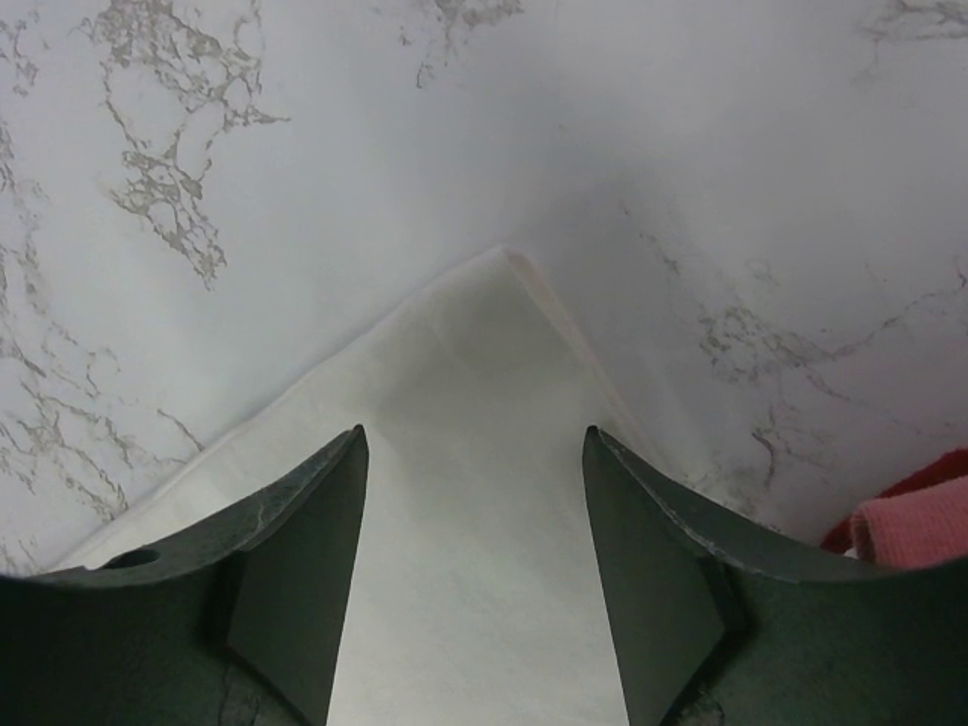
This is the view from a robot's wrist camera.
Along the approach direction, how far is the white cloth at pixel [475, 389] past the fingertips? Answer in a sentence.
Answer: Along the gripper's pointing direction, the white cloth at pixel [475, 389] lies ahead of the fingertips by 0.8 inches.
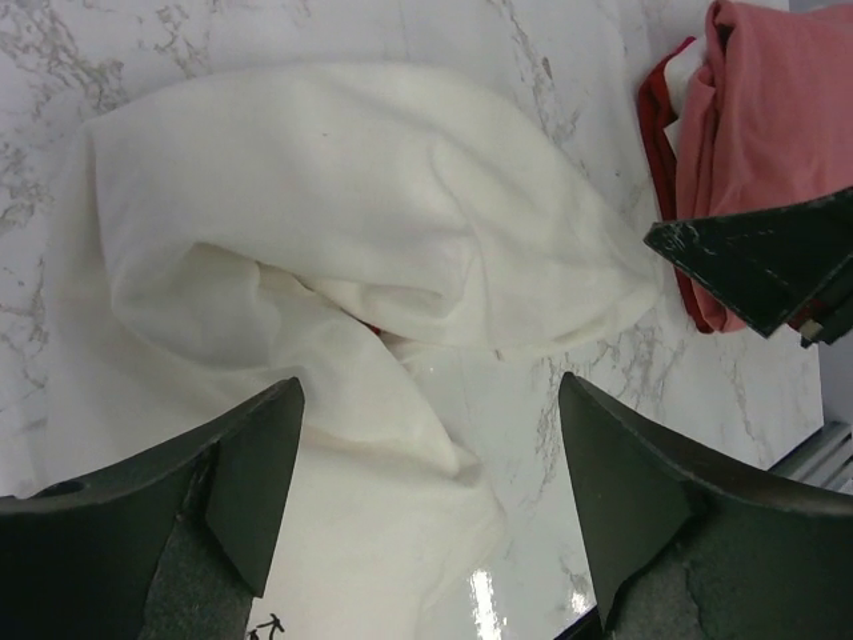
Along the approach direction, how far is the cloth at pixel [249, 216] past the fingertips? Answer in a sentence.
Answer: Along the gripper's pointing direction, the cloth at pixel [249, 216] lies ahead of the fingertips by 2.2 inches.
